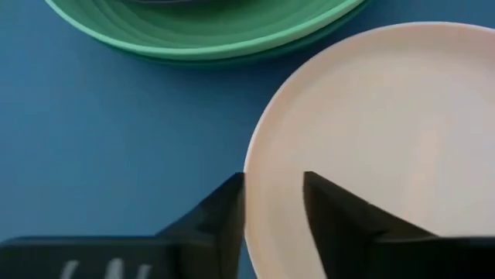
> how far till the fingertips are even with the cream plate seen at [387, 132]
A) 2.0 cm
B) 4.4 cm
C) 3.0 cm
D) 1.3 cm
B) 4.4 cm
> what in-plane offset gets the end effector aligned with the cream plate seen at [387, 132] in the wrist cam view
A) 7.1 cm right, then 1.1 cm up
B) 7.1 cm left, then 1.1 cm up
A) 7.1 cm right, then 1.1 cm up
